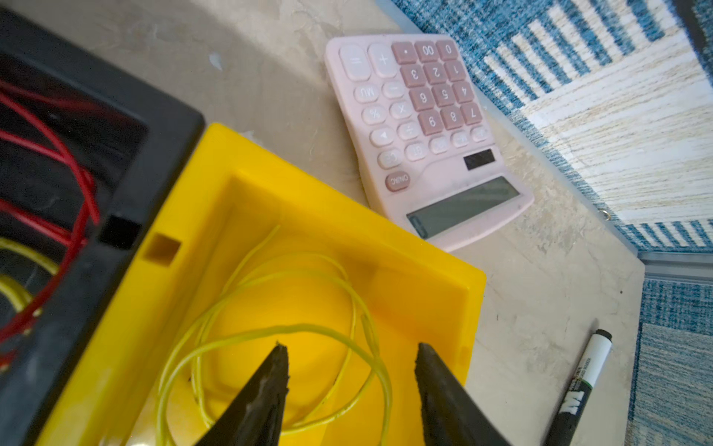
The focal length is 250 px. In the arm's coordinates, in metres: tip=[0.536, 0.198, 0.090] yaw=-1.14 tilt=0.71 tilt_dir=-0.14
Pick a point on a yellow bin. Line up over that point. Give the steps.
Yellow bin: pixel (149, 309)
Where the gripper would land: (306, 321)
Offset right in the image ≈ -0.059 m
Offset up in the image ≈ 0.026 m
Image right, in the arm's axes = (cos(yaw), sin(yaw)) = (cos(-1.14), sin(-1.14)) = (0.418, -0.909)
Image up, in the arm's axes = (-sin(yaw), cos(yaw)) = (0.909, 0.418)
Move = offset right × image right + offset up × image up = -0.059 × (0.418, -0.909) + 0.026 × (0.909, 0.418) = (-0.001, 0.064) m
Goal = tip + move = (0.536, 0.198) + (-0.001, 0.064) = (0.535, 0.262) m
Length of the move = √((-0.001)² + 0.064²) = 0.064 m
Lined up before moving (within 0.02 m)? 0.064 ≥ 0.02, so no
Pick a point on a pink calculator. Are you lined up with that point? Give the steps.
Pink calculator: pixel (439, 181)
Where the gripper would land: (306, 321)
Offset right in the image ≈ 0.083 m
Offset up in the image ≈ 0.083 m
Image right, in the arm's axes = (cos(yaw), sin(yaw)) = (cos(-1.14), sin(-1.14)) = (0.418, -0.909)
Image up, in the arm's axes = (-sin(yaw), cos(yaw)) = (0.909, 0.418)
Move = offset right × image right + offset up × image up = 0.083 × (0.418, -0.909) + 0.083 × (0.909, 0.418) = (0.110, -0.041) m
Goal = tip + move = (0.536, 0.198) + (0.110, -0.041) = (0.646, 0.157) m
Length of the move = √(0.110² + (-0.041)²) = 0.117 m
Lined up (within 0.02 m)? 0.117 ≥ 0.02, so no
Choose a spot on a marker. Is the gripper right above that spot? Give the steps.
Marker: pixel (585, 378)
Where the gripper would land: (306, 321)
Offset right in the image ≈ 0.294 m
Offset up in the image ≈ -0.084 m
Image right, in the arm's axes = (cos(yaw), sin(yaw)) = (cos(-1.14), sin(-1.14)) = (0.418, -0.909)
Image up, in the arm's axes = (-sin(yaw), cos(yaw)) = (0.909, 0.418)
Move = offset right × image right + offset up × image up = 0.294 × (0.418, -0.909) + (-0.084) × (0.909, 0.418) = (0.047, -0.302) m
Goal = tip + move = (0.536, 0.198) + (0.047, -0.302) = (0.583, -0.104) m
Length of the move = √(0.047² + (-0.302)²) = 0.306 m
Lined up (within 0.02 m)? 0.306 ≥ 0.02, so no
